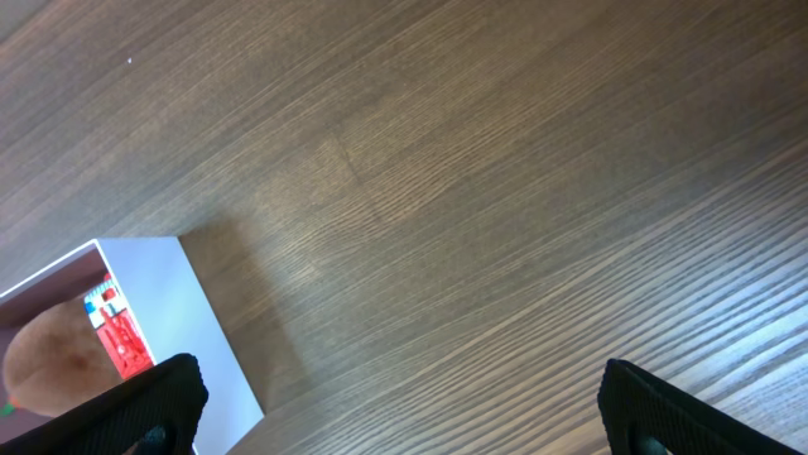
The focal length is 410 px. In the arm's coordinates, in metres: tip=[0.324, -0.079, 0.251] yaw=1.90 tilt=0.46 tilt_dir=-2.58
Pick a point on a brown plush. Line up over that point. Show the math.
Brown plush: at (59, 372)
Going straight down, the gripper lands at: (436, 272)
Error right in the image: about -0.293 m
Error up in the image: about -0.078 m
Image right, in the arm's axes = (cos(yaw), sin(yaw)) = (cos(1.90), sin(1.90)) = (-0.323, 0.946)
Image up, in the arm's axes = (-sin(yaw), cos(yaw)) = (-0.946, -0.323)
Move = error right * image right + error up * image up = -0.293 * (-0.323, 0.946) + (-0.078) * (-0.946, -0.323) = (0.168, -0.252) m
Goal = tip + move = (0.324, -0.079) + (0.168, -0.252) = (0.492, -0.331) m
Distance to move = sqrt(0.168^2 + (-0.252)^2) = 0.303 m
Lined up to begin with (within 0.02 m)? 0.303 >= 0.02, so no
